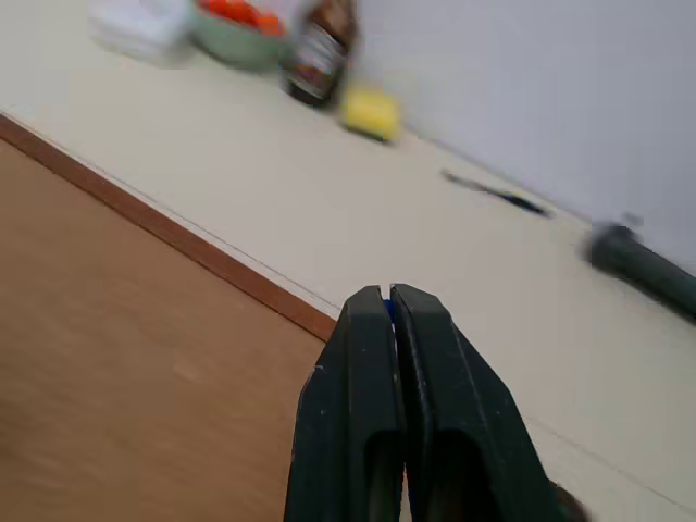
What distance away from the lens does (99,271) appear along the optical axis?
23.7cm

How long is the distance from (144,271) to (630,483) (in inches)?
12.42

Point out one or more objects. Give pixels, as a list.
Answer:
- blue pushpin [389, 309]

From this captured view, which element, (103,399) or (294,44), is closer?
(103,399)

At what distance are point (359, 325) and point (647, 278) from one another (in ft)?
1.615

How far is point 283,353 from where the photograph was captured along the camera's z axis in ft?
0.772

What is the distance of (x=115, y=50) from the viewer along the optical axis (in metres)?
0.481

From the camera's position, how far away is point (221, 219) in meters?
0.312

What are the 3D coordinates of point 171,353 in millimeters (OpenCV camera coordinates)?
(-86, 46, 212)

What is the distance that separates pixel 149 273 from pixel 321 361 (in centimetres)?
20.7

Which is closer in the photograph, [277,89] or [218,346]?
[218,346]

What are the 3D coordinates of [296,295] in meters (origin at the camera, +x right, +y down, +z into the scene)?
(-0.030, 0.022, 0.277)

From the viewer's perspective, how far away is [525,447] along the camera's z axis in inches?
2.32

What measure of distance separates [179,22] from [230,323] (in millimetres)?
461

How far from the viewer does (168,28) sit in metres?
0.497

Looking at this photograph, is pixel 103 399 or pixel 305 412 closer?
pixel 305 412

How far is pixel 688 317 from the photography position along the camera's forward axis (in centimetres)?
44.9

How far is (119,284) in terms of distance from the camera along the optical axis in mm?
234
